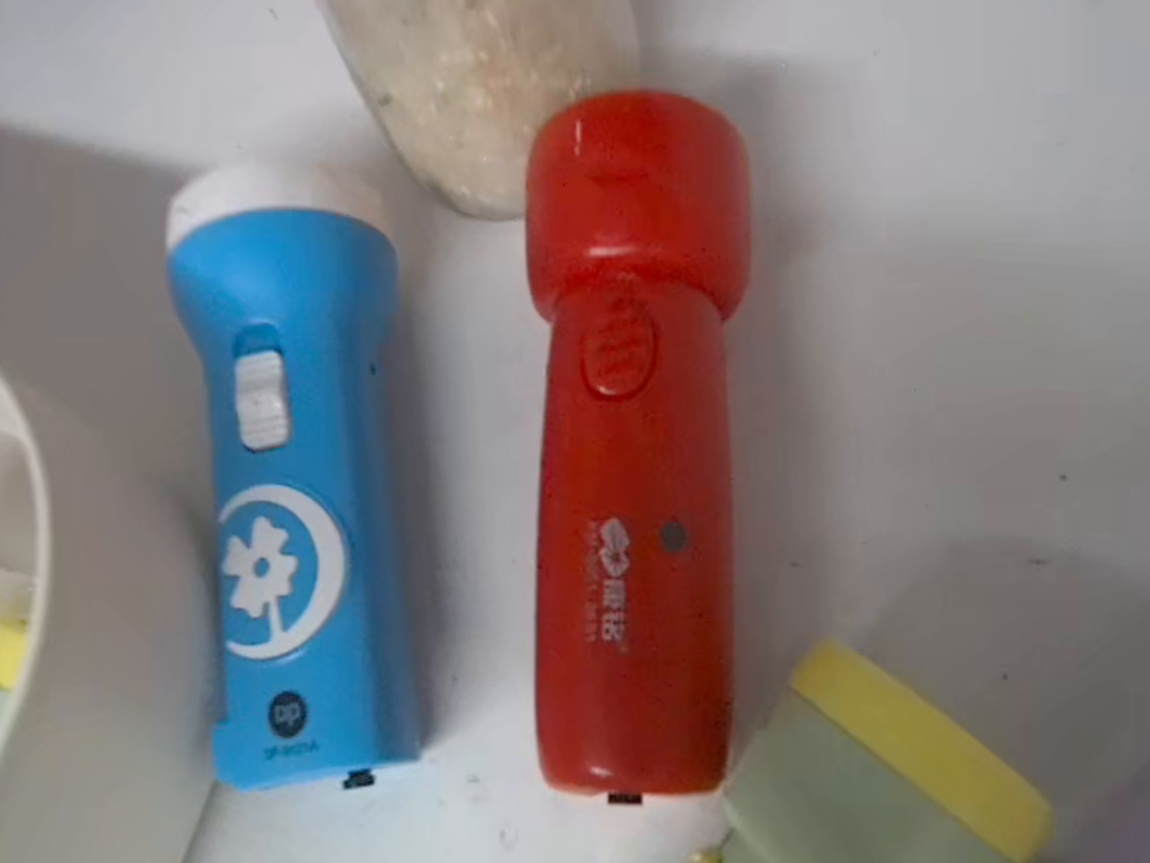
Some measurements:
To push the red flashlight at [638, 161] toward the blue flashlight at [280, 257], should I put my hand on the right or left side of the red flashlight at [638, 161], as seen from the camera? Format: JSON -> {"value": "right"}
If the blue flashlight at [280, 257] tows the red flashlight at [638, 161] behind it, which way is the pair heading in the image, right or left? Format: JSON -> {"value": "left"}
